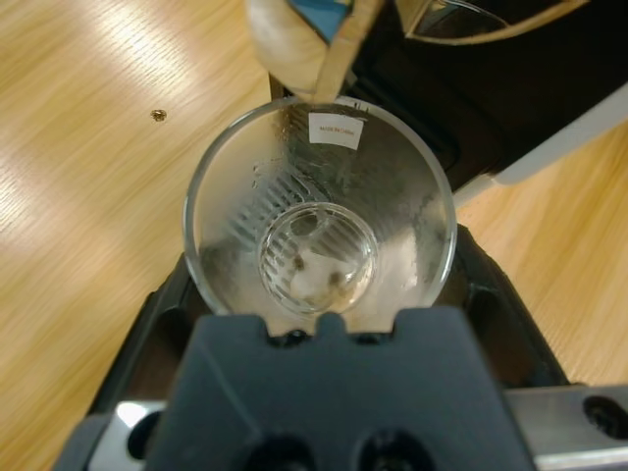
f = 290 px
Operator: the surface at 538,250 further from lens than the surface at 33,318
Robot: Yep
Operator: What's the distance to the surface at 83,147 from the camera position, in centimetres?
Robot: 18.3 centimeters
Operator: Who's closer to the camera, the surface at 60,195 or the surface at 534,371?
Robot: The surface at 534,371
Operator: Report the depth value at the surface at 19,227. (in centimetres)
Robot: 16.9 centimeters
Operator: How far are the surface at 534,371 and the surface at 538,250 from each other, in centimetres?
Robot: 17.7 centimeters
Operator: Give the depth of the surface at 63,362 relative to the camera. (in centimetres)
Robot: 15.7 centimeters
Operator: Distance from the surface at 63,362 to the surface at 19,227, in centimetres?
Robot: 8.5 centimeters
